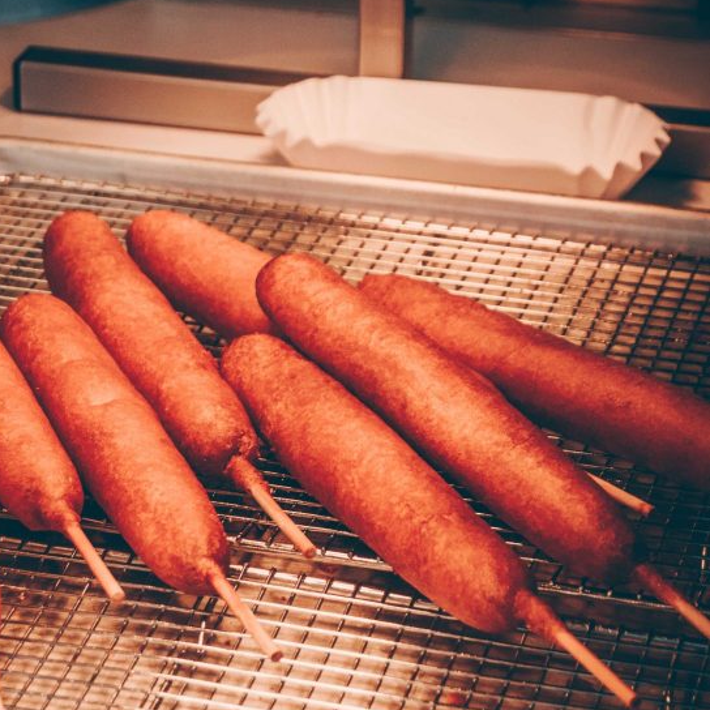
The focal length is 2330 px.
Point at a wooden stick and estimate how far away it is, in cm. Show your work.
Position in the image: (568, 642)
Endpoints: (518, 595), (633, 701)
Span in the image = sqrt((633 - 518)^2 + (701 - 595)^2) = 156 px
Real span: about 5.6 cm
Distance = focal length * real span / span in the image = 2330 * 5.6 / 156 = 83.6 cm
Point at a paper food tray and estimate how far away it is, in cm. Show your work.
Position in the image: (466, 135)
Endpoints: (257, 119), (662, 150)
Span in the image = sqrt((662 - 257)^2 + (150 - 119)^2) = 406 px
Real span: about 20.3 cm
Distance = focal length * real span / span in the image = 2330 * 20.3 / 406 = 116.5 cm
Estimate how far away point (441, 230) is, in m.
1.104
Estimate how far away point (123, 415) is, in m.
0.922
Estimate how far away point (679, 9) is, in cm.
135.5
